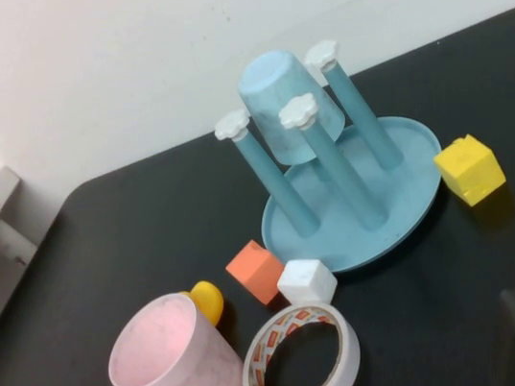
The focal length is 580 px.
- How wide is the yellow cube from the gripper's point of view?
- around 3.9 cm
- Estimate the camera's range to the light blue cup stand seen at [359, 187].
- around 40.7 cm
